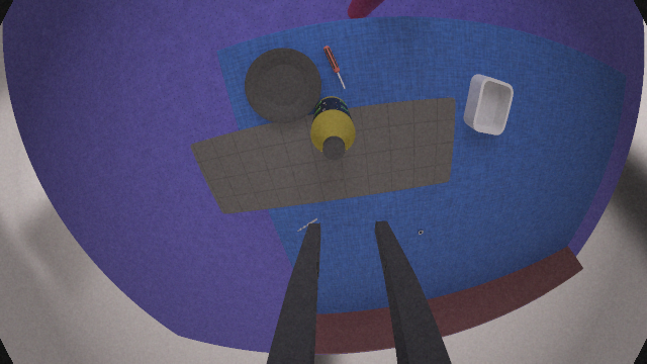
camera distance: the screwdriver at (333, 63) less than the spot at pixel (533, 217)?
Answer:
Yes.
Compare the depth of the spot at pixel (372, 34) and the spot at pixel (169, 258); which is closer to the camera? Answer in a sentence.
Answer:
The nearer to the camera, of the spot at pixel (372, 34) and the spot at pixel (169, 258), is the spot at pixel (372, 34).
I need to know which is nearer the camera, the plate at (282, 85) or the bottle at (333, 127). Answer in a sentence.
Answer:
Weighing the plate at (282, 85) against the bottle at (333, 127) for camera distance, the nearer is the bottle.
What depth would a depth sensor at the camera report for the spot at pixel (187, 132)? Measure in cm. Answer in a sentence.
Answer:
Looking through the camera, the spot at pixel (187, 132) is about 113.0 cm away.
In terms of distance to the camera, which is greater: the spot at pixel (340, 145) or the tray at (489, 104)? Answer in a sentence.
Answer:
Of the spot at pixel (340, 145) and the tray at (489, 104), the more distant from the viewpoint is the tray at (489, 104).
